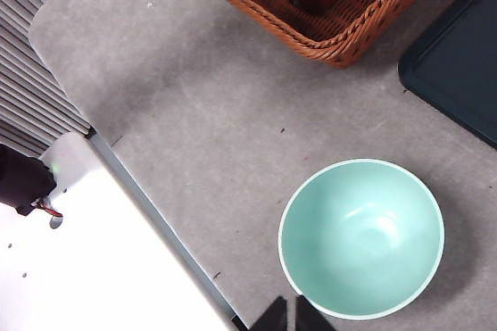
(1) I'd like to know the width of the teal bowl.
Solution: About 12.0 cm.
